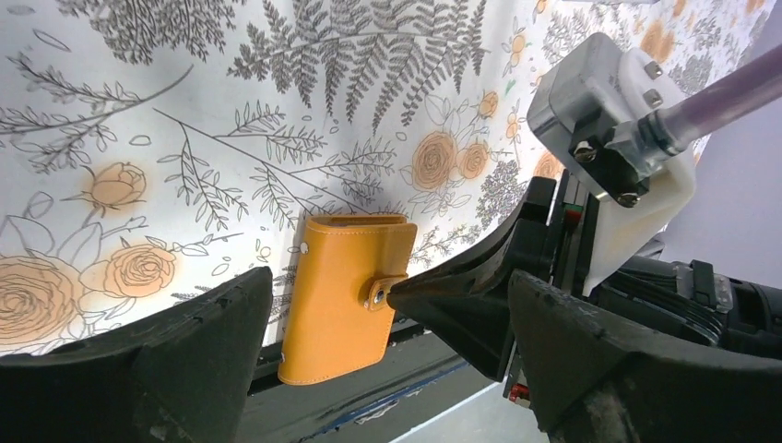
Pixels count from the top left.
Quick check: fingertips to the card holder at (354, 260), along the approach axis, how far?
About 4.9 centimeters.

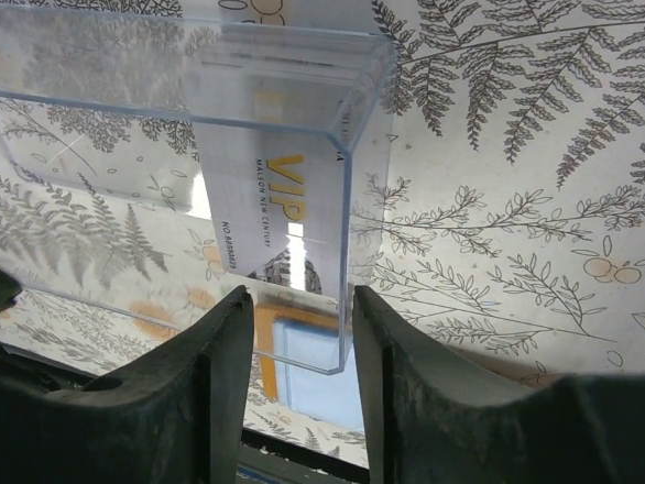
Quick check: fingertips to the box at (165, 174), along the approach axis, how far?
About 7.8 centimeters.

